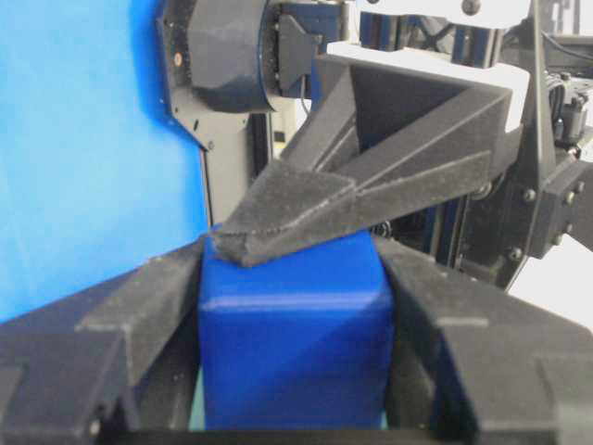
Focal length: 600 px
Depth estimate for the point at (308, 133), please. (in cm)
The point at (308, 133) sits about 15.7 cm away.
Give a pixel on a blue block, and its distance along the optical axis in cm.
(292, 343), 11.4 cm
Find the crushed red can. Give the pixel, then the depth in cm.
There isn't a crushed red can in this view.
